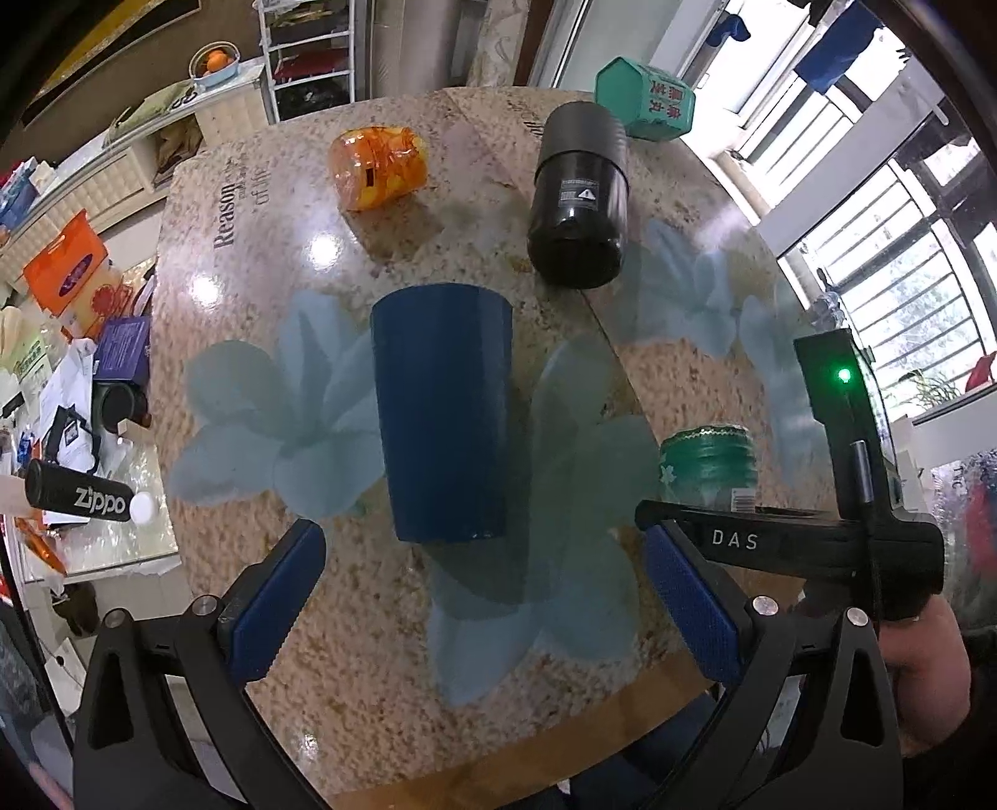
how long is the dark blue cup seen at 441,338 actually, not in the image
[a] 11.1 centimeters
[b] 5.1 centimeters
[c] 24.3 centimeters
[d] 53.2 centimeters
[a] 11.1 centimeters

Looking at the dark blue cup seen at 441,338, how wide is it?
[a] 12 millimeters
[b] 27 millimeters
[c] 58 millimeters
[c] 58 millimeters

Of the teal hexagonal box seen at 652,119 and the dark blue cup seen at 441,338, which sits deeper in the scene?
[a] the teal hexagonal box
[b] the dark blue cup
[a] the teal hexagonal box

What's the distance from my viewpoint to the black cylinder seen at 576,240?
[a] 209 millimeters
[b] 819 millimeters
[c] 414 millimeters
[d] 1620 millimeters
[a] 209 millimeters

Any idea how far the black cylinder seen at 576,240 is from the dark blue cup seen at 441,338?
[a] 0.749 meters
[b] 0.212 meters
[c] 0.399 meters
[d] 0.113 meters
[d] 0.113 meters

